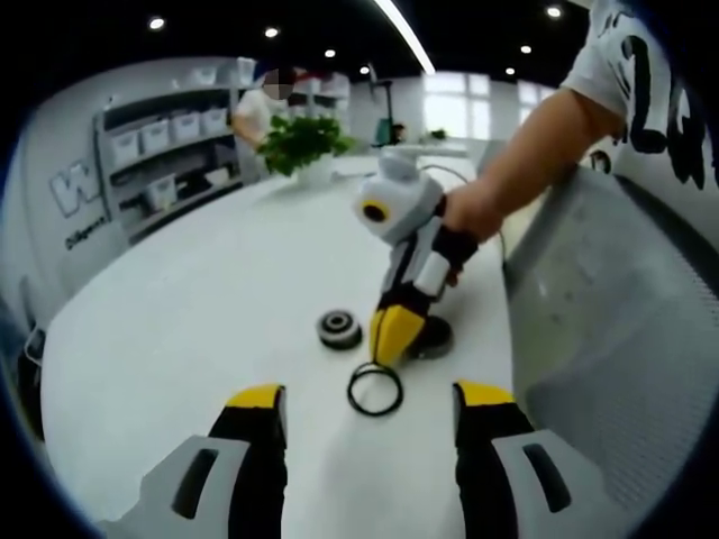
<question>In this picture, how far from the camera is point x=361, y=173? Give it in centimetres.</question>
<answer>Roughly 103.7 cm.</answer>
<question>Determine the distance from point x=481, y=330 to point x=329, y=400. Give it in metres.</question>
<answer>Approximately 0.163 m.</answer>
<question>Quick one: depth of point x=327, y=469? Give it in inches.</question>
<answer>It's about 4.8 in away.</answer>
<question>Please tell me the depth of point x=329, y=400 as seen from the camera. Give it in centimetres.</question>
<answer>It's about 17.3 cm away.</answer>
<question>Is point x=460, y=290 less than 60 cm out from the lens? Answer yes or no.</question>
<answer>Yes</answer>
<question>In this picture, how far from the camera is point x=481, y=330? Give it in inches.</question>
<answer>The camera is 8.8 in from point x=481, y=330.</answer>
